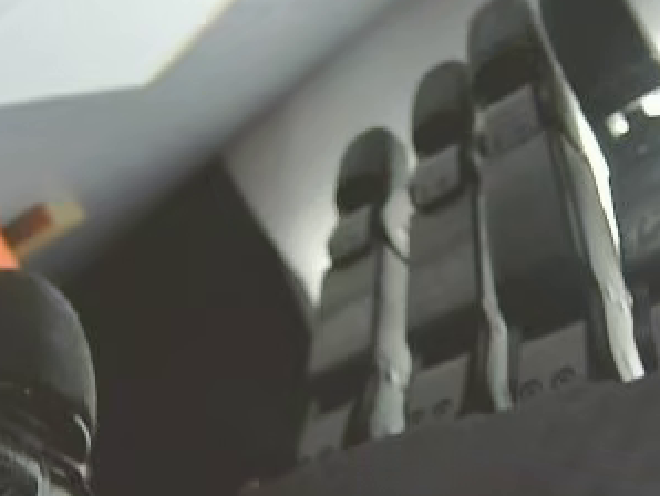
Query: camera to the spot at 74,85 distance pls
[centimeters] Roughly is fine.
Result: 31 cm.
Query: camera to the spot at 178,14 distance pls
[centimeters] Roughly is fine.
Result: 30 cm.
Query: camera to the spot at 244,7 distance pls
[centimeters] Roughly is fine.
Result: 33 cm.
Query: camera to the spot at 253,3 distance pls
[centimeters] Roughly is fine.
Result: 33 cm.
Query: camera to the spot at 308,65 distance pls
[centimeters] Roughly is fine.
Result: 48 cm.
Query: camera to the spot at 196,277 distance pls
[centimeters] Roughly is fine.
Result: 68 cm.
